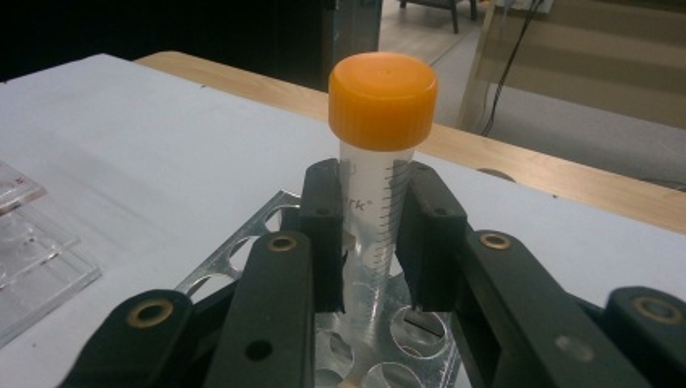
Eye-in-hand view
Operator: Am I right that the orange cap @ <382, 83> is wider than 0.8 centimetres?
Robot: Yes.
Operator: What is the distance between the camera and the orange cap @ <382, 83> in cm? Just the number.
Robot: 5.8
